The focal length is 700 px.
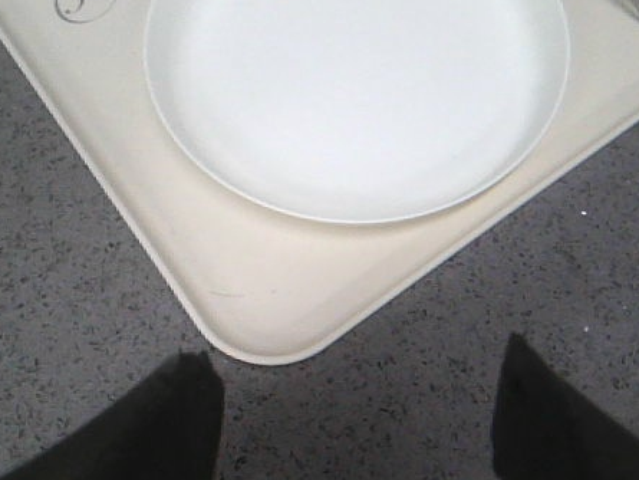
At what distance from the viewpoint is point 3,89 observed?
33.1 centimetres

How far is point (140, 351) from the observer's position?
27.7 centimetres

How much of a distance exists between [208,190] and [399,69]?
4.06 inches

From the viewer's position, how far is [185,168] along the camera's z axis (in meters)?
0.307

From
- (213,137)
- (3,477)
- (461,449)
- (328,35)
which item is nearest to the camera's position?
(3,477)

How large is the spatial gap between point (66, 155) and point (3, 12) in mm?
86

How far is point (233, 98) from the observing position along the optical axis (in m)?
0.319

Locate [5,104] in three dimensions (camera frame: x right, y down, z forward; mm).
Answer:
(-141, -61, 328)

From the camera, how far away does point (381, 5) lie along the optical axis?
0.338 m

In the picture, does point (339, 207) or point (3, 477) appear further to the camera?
point (339, 207)

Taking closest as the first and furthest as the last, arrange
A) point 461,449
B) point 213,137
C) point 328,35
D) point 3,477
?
point 3,477 < point 461,449 < point 213,137 < point 328,35

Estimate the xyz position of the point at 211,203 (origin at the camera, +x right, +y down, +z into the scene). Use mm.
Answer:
(-45, -15, 300)

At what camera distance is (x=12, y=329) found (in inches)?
11.14

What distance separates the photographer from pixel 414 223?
0.954ft

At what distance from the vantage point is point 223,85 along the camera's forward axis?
322 millimetres

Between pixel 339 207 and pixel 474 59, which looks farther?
pixel 474 59

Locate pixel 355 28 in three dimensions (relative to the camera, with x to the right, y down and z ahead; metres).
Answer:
(0.017, -0.100, 0.333)

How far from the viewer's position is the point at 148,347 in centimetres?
27.7

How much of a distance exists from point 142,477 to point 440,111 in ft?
0.816

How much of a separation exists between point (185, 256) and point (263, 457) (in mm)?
86

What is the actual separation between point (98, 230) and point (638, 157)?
0.761 ft

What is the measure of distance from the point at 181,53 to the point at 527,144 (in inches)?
6.27

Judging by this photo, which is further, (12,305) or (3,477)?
(12,305)
